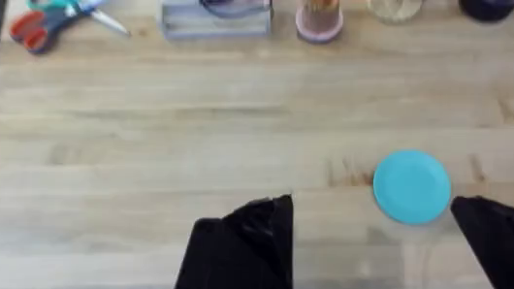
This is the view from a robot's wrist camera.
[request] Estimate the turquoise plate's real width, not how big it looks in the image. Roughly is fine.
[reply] 12 cm
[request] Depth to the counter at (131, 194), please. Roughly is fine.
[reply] Somewhere near 54 cm.
